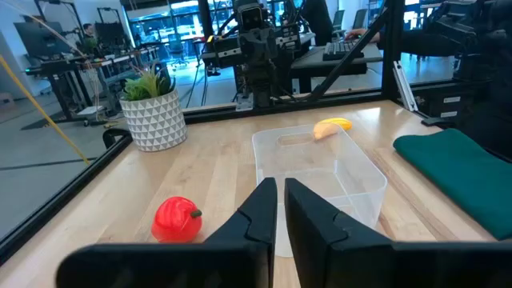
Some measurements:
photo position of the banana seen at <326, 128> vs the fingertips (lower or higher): higher
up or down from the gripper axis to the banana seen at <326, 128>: down
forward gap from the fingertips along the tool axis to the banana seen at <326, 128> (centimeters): 29.7
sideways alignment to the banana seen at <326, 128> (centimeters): right by 9.6
